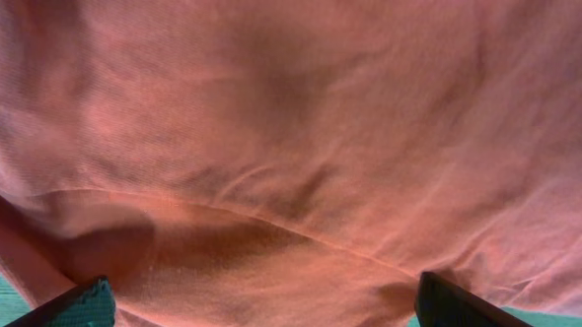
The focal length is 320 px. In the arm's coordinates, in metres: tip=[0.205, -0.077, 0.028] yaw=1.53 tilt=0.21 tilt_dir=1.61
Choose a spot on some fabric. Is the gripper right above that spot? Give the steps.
Fabric: at (256, 156)
Where the gripper would land: (244, 219)
Gap right in the image ≈ 0.005 m
Gap up in the image ≈ 0.027 m
Image right, in the arm's axes = (cos(yaw), sin(yaw)) = (cos(1.53), sin(1.53)) = (0.041, 0.999)
Image up, in the arm's axes = (-sin(yaw), cos(yaw)) = (-0.999, 0.041)
Move = gap right × image right + gap up × image up = 0.005 × (0.041, 0.999) + 0.027 × (-0.999, 0.041) = (-0.027, 0.006) m
Target = tip + move = (0.205, -0.077) + (-0.027, 0.006) = (0.178, -0.071) m
Length of the move = √((-0.027)² + 0.006²) = 0.028 m
Lined up (within 0.02 m)? 0.028 ≥ 0.02, so no
